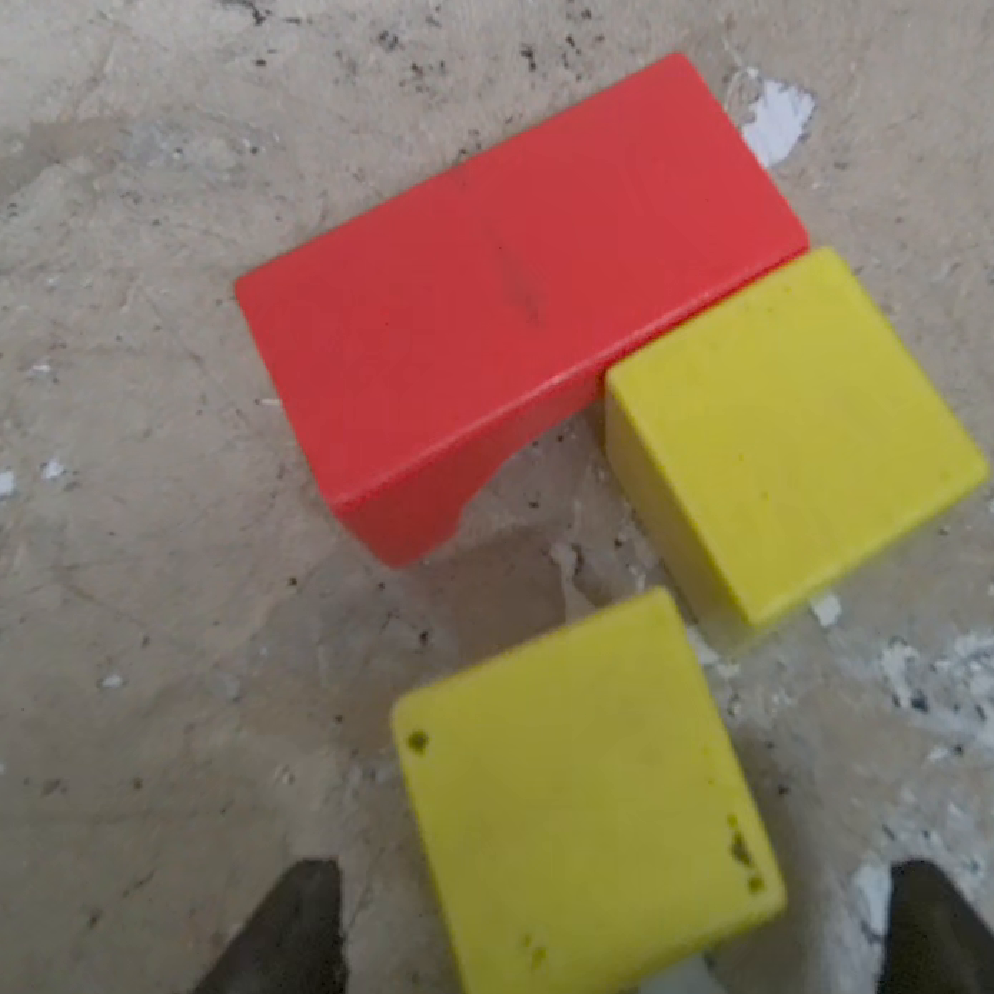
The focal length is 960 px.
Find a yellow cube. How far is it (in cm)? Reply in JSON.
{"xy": [791, 434], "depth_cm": 10.1}
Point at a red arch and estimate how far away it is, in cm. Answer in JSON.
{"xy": [522, 288], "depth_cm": 10.7}
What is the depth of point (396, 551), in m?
0.12
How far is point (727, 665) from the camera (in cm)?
12.2
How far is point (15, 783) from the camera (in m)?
0.12
